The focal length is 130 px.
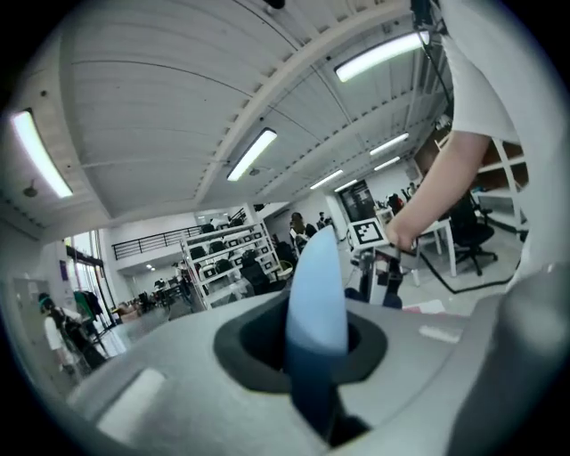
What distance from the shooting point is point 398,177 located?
438.1 centimetres

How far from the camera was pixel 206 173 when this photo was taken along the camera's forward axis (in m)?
2.21

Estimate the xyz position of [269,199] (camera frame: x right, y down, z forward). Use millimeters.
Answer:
(-770, -939, 4516)

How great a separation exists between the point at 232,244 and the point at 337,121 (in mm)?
3419

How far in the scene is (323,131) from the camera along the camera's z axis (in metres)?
2.46

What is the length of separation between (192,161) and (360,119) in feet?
11.12

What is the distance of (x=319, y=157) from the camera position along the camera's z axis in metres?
3.40

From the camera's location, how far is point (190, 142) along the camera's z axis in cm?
146.1

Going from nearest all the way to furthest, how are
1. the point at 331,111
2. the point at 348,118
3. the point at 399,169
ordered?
the point at 331,111
the point at 348,118
the point at 399,169

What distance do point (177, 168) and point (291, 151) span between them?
2.30 meters

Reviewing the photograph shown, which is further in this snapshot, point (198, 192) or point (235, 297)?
point (198, 192)

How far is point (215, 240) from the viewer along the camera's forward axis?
2653 millimetres

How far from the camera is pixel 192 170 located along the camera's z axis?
6.548 ft

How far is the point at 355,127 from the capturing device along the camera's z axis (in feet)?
8.29

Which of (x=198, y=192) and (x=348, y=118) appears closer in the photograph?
(x=348, y=118)

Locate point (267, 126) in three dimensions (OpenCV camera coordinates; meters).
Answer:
(-0.389, -1.609, 1.843)

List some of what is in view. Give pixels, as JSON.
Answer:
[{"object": "pale blue plate", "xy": [315, 286]}]

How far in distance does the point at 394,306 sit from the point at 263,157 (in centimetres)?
299.4
